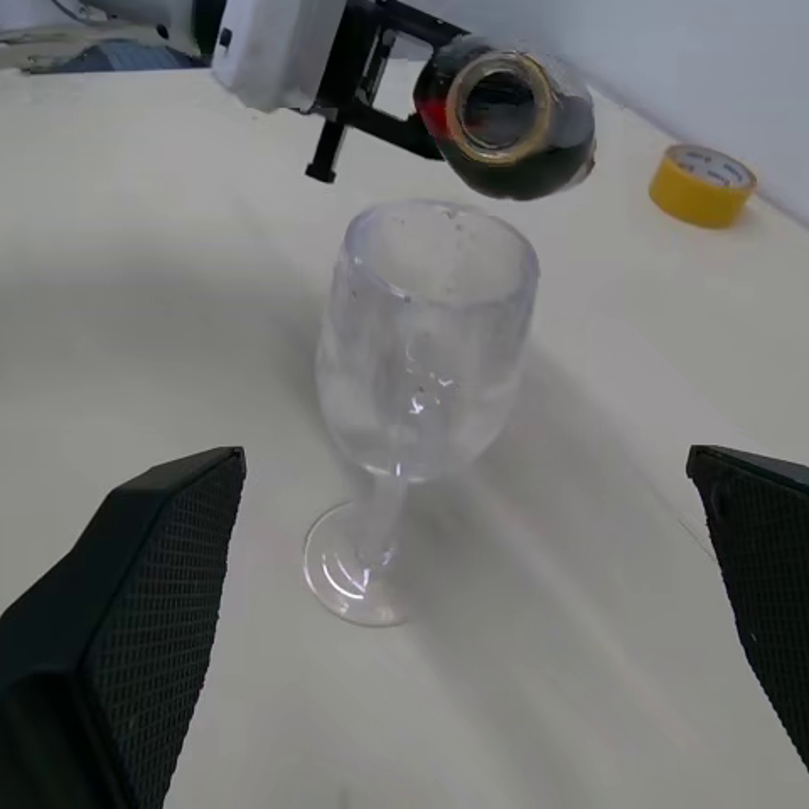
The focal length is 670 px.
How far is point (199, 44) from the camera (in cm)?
25.6
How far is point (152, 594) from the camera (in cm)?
6.8
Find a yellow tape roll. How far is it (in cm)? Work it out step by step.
Location: (701, 186)
Opposite edges: (660, 167), (743, 205)
Apparent span = sqrt((743 - 660)^2 + (205 - 167)^2) = 91 px
Physical span ≈ 8.0 cm
Depth = focal length * physical span / apparent span = 670 * 8.0 / 91 = 58.9 cm
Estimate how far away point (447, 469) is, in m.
0.225
